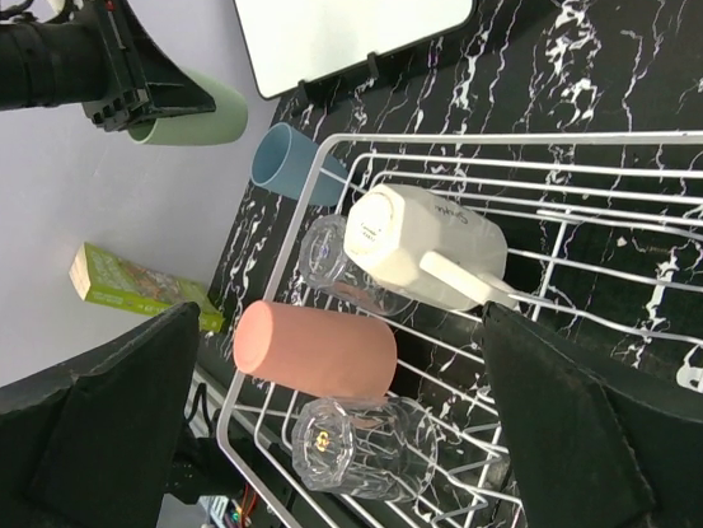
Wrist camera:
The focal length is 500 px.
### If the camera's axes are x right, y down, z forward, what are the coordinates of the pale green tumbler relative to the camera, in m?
(-0.115, -0.122, 0.482)

